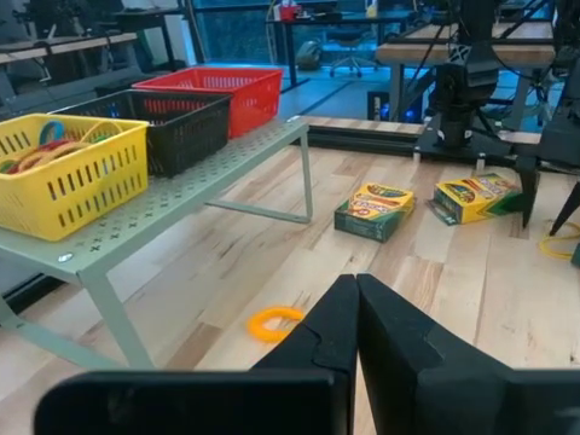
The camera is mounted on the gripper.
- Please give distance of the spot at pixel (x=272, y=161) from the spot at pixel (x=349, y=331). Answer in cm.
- 68.4 cm
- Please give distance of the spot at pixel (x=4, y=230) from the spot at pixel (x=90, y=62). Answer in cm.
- 389.5 cm
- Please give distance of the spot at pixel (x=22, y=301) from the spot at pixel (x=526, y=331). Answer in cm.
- 51.3 cm
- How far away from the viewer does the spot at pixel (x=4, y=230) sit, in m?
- 0.307 m
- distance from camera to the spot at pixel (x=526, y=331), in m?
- 0.335 m
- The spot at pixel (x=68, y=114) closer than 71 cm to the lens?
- yes
